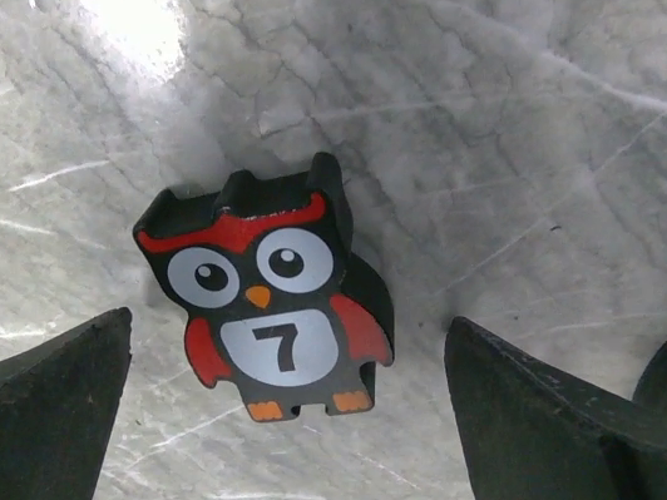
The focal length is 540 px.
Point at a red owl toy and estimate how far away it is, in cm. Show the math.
Pixel: (282, 297)
Opposite edges: (185, 331), (364, 261)
Size in pixels = sqrt((364 - 185)^2 + (331 - 261)^2) = 192 px
Physical size: about 4.9 cm
Depth = focal length * physical size / size in pixels = 540 * 4.9 / 192 = 13.8 cm
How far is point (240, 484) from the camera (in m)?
0.207
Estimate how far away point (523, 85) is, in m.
0.114
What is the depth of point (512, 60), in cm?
11.1
